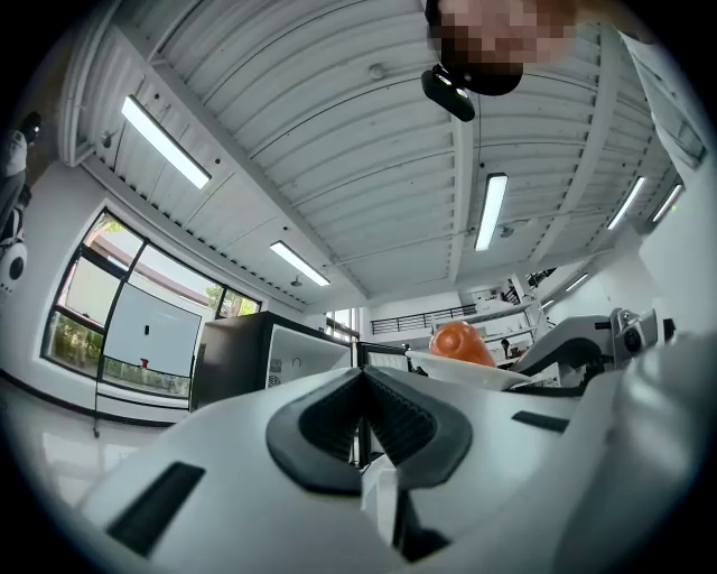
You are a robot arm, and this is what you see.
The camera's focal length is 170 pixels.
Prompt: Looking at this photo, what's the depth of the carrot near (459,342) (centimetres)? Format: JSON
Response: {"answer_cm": 10.3}

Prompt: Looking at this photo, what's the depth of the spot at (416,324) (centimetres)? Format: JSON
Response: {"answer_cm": 466.7}

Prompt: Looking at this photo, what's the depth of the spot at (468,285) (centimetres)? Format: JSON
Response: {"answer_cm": 314.9}

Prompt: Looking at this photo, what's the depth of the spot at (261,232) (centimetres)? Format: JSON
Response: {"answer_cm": 214.5}

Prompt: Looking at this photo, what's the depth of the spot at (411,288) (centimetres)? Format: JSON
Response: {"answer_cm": 364.0}

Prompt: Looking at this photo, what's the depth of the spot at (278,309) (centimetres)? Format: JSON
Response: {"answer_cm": 370.0}

